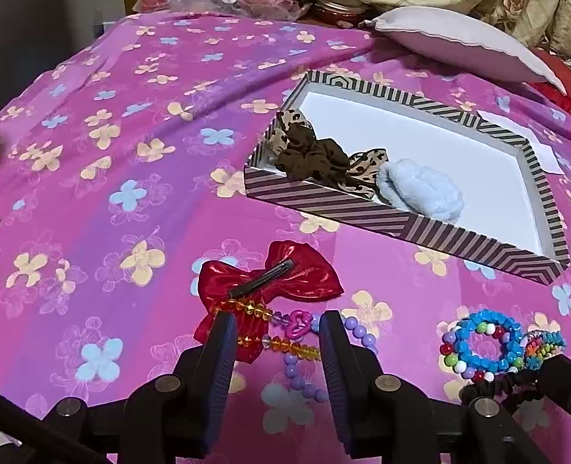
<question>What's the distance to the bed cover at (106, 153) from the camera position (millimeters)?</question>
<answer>331 mm</answer>
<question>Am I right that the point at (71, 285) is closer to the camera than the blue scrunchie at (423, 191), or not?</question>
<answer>yes</answer>
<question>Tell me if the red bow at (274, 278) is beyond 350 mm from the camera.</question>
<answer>no</answer>
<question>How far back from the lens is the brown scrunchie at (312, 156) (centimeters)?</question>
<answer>27.8 cm</answer>
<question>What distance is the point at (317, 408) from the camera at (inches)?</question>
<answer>7.7 in</answer>
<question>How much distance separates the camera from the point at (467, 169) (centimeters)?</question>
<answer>36.2 cm</answer>
